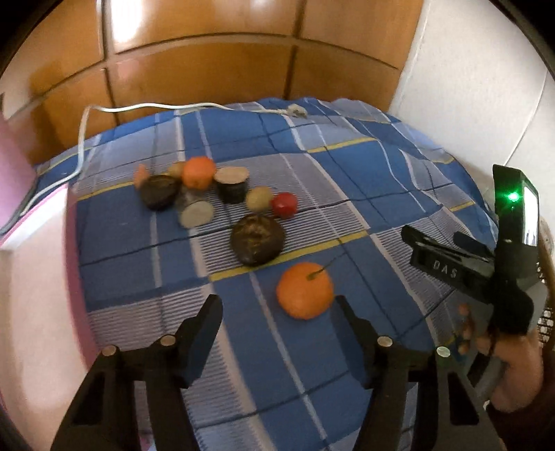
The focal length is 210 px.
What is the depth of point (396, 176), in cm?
28.7
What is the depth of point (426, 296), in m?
0.167
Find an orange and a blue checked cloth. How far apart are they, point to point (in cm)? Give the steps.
Orange: pixel (303, 296), depth ~ 13.2 cm
Blue checked cloth: pixel (276, 385), depth ~ 11.7 cm
Difference across the image ~ 6.2 cm
Depth difference = 13.2 - 11.7 = 1.5 cm
Distance = sqrt(difference across the image**2 + depth difference**2) = sqrt(6.2**2 + 1.5**2) = 6.4 cm
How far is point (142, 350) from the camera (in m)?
0.067
